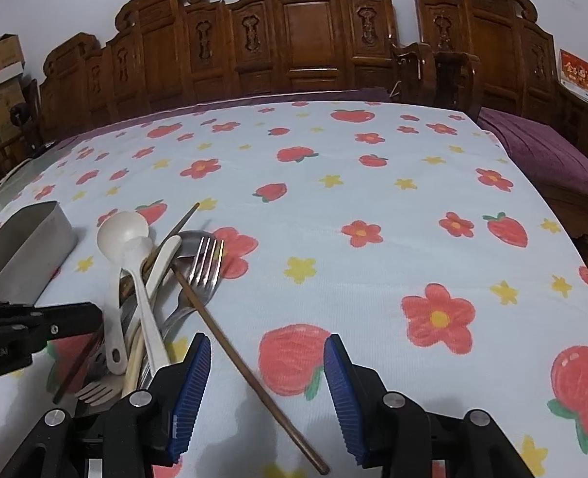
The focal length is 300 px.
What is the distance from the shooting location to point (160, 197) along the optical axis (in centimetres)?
33.5

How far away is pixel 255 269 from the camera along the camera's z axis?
22.8 centimetres

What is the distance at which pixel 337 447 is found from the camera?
0.12 meters

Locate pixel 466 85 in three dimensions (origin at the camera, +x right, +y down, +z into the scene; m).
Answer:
(0.438, -0.392, 0.586)

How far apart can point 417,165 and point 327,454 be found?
1.071 feet

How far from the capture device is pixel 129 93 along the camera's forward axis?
1.25 metres

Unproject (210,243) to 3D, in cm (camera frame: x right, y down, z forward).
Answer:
(-6.8, 0.3, 23.9)

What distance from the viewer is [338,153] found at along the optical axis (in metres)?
0.38

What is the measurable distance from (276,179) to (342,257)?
0.14 meters

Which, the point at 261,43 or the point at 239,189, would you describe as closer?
the point at 239,189

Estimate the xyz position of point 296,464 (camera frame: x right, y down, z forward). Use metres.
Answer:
(0.004, 0.112, 0.119)

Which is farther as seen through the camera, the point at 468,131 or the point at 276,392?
the point at 468,131

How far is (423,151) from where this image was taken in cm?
37.5

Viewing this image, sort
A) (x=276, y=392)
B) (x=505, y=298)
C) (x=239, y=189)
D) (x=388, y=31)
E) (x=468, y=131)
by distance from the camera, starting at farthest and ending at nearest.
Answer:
(x=388, y=31)
(x=468, y=131)
(x=239, y=189)
(x=505, y=298)
(x=276, y=392)

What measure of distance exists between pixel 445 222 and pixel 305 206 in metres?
0.14

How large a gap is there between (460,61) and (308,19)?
0.70 m

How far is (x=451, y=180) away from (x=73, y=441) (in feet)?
1.24

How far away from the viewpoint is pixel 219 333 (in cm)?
18.1

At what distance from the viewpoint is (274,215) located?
28.0cm

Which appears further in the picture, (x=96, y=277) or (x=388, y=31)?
(x=388, y=31)

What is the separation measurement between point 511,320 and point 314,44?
1.23 metres

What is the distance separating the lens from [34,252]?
21.9cm

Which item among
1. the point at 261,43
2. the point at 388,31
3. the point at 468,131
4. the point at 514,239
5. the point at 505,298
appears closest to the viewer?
the point at 505,298
